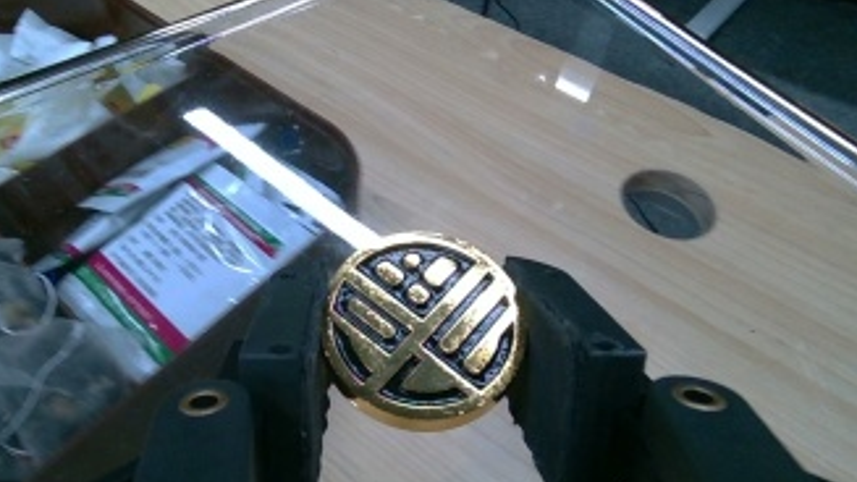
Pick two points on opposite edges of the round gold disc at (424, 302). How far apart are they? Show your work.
Real span ~ 3.0 cm
Edge pixels: (424, 234), (424, 428)
Span in the image = 428 - 234 = 194 px
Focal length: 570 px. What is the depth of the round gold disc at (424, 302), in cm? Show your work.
Depth = focal length * real span / span in the image = 570 * 3.0 / 194 = 8.8 cm
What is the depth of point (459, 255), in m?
0.091
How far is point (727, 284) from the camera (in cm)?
27.7
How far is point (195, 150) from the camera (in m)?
0.252
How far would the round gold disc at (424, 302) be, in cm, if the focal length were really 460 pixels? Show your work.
Depth = focal length * real span / span in the image = 460 * 3.0 / 194 = 7.1 cm
